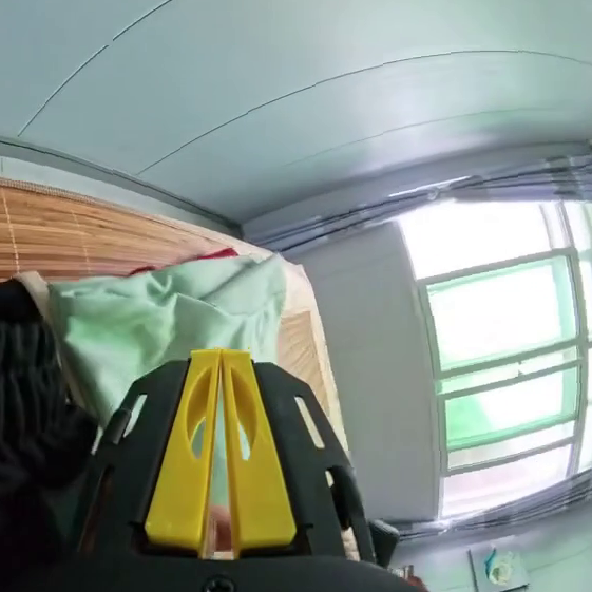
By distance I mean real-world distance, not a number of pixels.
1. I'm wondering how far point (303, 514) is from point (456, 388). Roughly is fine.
About 2.8 metres.
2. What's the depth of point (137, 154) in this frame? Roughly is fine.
About 1.3 metres.
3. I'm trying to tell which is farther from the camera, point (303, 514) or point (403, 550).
Point (403, 550).
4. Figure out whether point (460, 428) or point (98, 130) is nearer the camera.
Point (98, 130).
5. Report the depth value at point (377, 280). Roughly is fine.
About 2.5 metres.
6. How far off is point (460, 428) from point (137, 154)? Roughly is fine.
About 3.1 metres.
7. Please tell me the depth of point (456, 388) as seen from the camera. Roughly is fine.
About 2.4 metres.
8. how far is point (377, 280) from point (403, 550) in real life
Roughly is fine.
About 2.6 metres.
